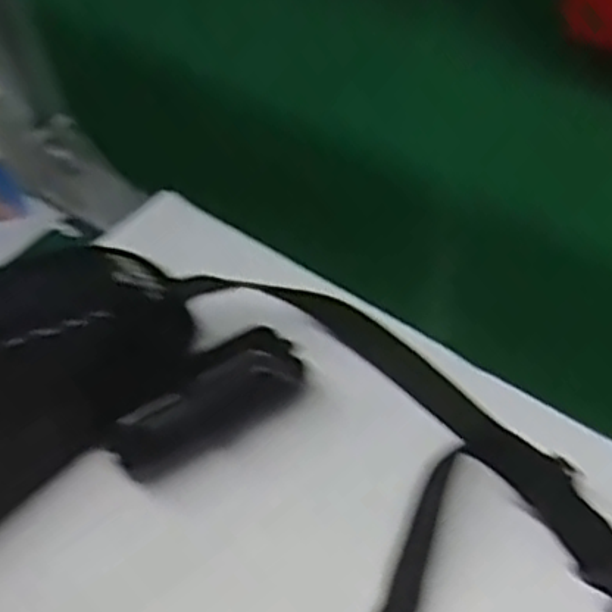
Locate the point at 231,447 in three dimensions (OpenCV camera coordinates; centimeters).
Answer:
(-3.9, 7.8, 50.3)

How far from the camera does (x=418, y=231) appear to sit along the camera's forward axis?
3.688ft

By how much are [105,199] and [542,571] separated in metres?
0.416

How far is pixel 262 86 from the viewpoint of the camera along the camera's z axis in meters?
1.076

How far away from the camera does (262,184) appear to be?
108.8 centimetres

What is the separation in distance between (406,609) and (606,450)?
0.134 meters

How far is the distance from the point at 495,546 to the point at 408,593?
0.048 metres

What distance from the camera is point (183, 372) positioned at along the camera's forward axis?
1.737 feet

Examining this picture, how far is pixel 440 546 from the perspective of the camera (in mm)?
433

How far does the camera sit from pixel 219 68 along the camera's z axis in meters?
1.066

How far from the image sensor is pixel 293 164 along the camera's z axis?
1086 mm

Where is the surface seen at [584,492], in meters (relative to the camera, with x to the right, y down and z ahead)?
(0.139, 0.092, 0.438)

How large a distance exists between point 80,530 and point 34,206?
27.5 centimetres

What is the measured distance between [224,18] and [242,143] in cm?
12.6

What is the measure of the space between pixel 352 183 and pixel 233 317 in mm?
611

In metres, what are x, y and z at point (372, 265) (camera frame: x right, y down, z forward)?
(0.085, -0.046, 1.145)

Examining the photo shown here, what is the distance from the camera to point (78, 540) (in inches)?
18.67

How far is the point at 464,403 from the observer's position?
0.479 m
